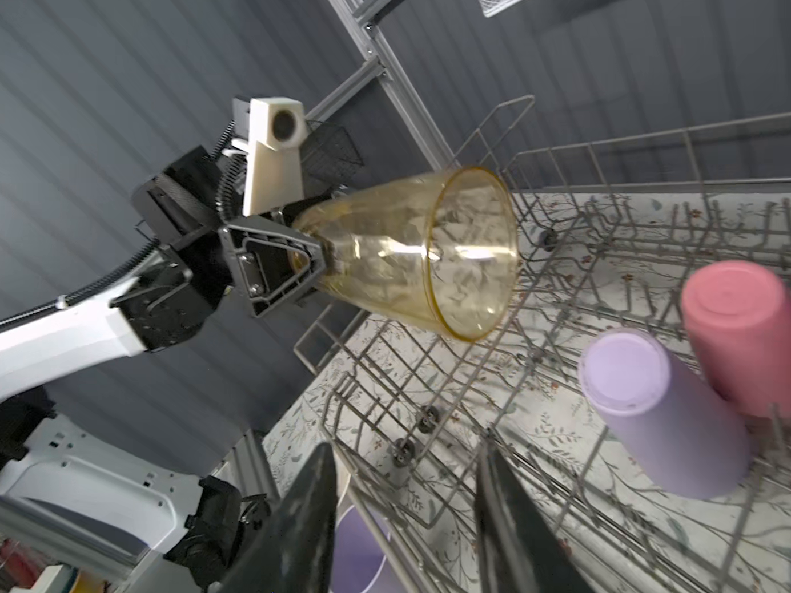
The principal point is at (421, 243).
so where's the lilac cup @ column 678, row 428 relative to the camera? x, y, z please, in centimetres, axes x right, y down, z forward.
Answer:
[17.9, 11.4, 25.1]
